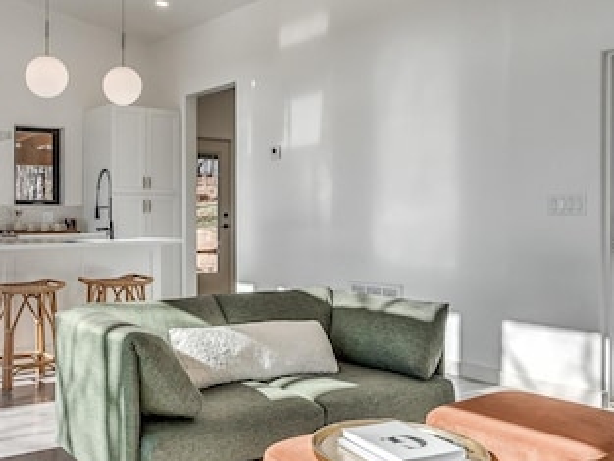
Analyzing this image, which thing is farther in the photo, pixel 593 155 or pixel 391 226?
pixel 391 226

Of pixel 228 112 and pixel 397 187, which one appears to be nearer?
pixel 397 187

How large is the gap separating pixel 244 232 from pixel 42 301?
110 inches

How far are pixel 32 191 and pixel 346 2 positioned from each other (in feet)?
13.1

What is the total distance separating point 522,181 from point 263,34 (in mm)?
3087

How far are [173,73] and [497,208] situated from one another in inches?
179

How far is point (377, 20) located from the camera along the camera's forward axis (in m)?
5.80

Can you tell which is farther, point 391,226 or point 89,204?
point 89,204

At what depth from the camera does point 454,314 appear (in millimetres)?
5296

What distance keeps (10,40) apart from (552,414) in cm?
678

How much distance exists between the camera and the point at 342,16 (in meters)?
6.09

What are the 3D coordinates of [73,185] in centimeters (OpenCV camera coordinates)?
(-269, -52, 795)

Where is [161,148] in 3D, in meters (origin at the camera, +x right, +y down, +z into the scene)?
(-1.65, -0.94, 7.98)

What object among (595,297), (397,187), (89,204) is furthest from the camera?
(89,204)

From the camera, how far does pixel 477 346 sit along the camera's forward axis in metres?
5.18

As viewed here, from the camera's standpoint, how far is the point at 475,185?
5154 millimetres

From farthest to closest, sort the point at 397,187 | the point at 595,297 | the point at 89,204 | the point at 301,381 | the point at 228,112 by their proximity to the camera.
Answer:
the point at 228,112
the point at 89,204
the point at 397,187
the point at 595,297
the point at 301,381

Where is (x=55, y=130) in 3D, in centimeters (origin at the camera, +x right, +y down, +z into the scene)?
(-286, -115, 782)

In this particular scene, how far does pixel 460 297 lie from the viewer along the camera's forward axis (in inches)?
207

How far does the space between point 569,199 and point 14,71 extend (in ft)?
18.6

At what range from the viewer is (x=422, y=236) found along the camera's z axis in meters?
5.46

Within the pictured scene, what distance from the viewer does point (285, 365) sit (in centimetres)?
321

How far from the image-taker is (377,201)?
5.79 m
